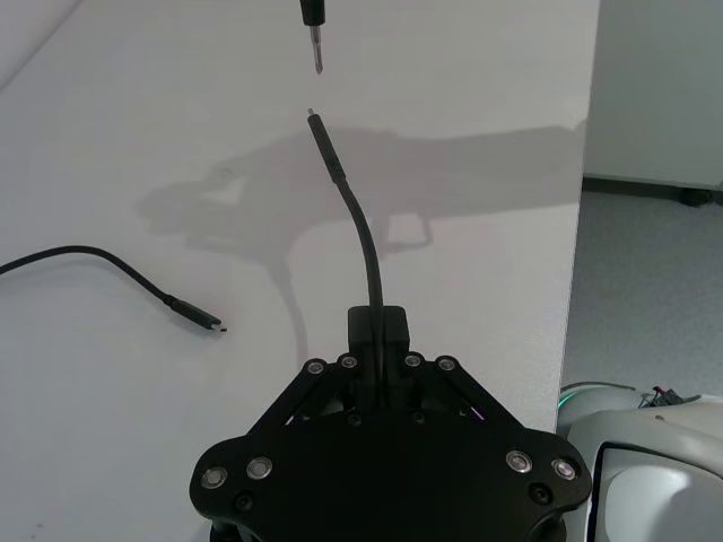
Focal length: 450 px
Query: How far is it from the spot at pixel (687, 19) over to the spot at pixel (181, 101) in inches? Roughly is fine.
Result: roughly 36 inches
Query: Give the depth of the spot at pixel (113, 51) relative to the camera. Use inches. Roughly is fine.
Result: roughly 16 inches
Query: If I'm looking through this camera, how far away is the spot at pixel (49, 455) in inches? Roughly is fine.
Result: roughly 8 inches
